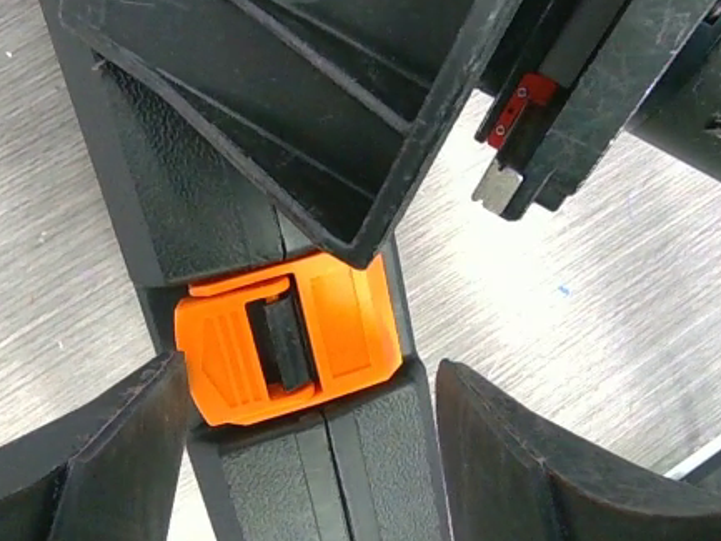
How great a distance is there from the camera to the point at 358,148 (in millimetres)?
105

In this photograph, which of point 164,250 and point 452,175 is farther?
point 452,175

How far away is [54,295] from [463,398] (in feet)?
0.70

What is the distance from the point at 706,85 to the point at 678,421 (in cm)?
35.5

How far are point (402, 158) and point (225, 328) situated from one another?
0.07 meters

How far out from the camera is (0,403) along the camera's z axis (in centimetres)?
27.2

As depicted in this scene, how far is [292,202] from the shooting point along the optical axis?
0.350ft

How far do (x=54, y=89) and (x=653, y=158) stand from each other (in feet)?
0.98

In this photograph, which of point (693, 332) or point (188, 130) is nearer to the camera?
point (188, 130)

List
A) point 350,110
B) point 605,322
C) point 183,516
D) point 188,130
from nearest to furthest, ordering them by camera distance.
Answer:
point 350,110
point 188,130
point 183,516
point 605,322

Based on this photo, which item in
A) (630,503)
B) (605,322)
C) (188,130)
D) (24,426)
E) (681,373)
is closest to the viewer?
(630,503)

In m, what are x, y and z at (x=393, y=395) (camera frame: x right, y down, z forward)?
(0.008, 0.031, 0.163)

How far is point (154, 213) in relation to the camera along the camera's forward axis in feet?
0.45

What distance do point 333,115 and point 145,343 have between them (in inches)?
8.35

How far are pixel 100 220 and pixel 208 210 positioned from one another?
15.2 cm

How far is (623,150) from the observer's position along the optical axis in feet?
1.15

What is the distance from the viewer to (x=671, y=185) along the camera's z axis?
36.9cm

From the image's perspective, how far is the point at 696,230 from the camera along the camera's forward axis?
382 millimetres

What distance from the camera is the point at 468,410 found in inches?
4.43

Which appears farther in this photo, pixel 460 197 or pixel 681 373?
pixel 681 373

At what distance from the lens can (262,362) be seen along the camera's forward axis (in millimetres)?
153

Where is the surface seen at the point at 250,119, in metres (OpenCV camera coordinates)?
(-0.019, -0.026, 0.113)

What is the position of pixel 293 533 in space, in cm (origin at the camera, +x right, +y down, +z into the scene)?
(-1.7, 6.8, 16.5)
